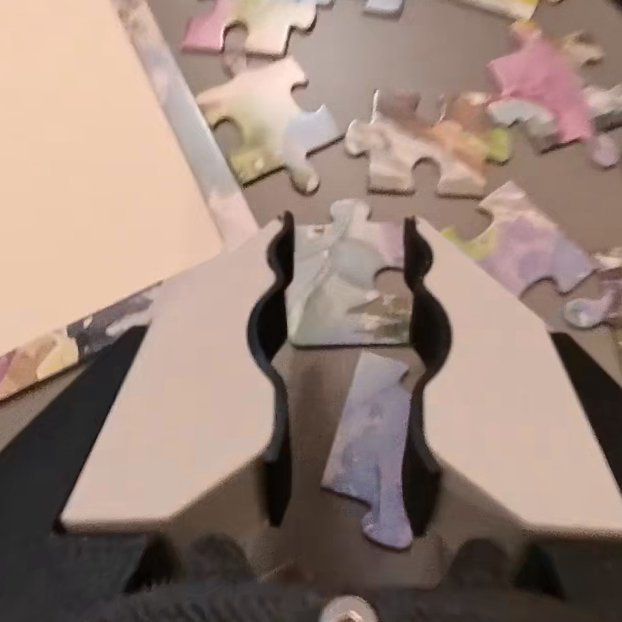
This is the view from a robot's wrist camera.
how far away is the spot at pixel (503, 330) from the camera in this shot The spot at pixel (503, 330) sits about 3.6 inches away.
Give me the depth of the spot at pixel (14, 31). Close to 9.1 inches.
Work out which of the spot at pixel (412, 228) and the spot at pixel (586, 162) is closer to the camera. The spot at pixel (412, 228) sits closer.
